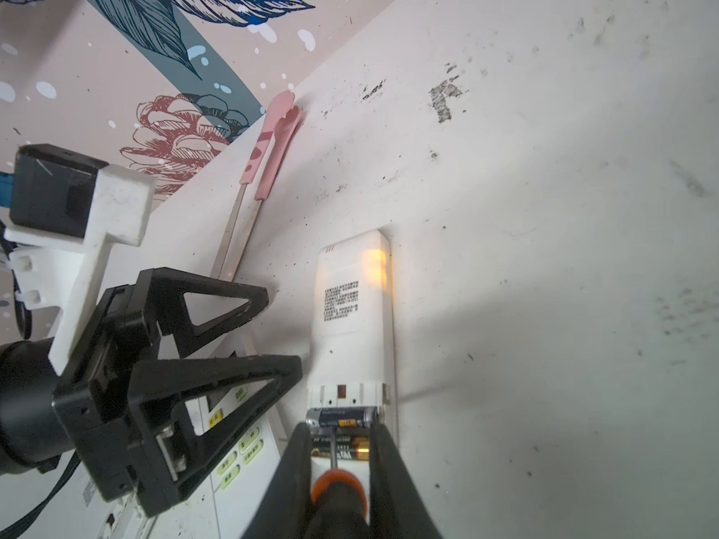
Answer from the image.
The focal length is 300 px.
Question: How much more remote from the camera is the remote at pixel (351, 326) than the spot at (68, 168) (cm)? A rough figure will do.
Answer: 6 centimetres

Question: How much more remote from the camera is the spot at (267, 166) than the screwdriver at pixel (337, 490) (cm)? A rough figure will do.
Answer: 27 centimetres

Question: How much more remote from the camera is the spot at (646, 95) than the spot at (119, 461) (cm)? A rough figure will do.
Answer: 3 centimetres

Question: How much more remote from the camera is the spot at (2, 311) than the spot at (38, 270) (cm)? A rough figure will do.
Answer: 45 centimetres

Question: does the camera sit more than 20 centimetres from the spot at (166, 492)
Answer: nope

Question: In the actual world, the remote at pixel (351, 326) is how far from the screwdriver at pixel (337, 490) (cm)? A rough figure will do.
Answer: 11 centimetres

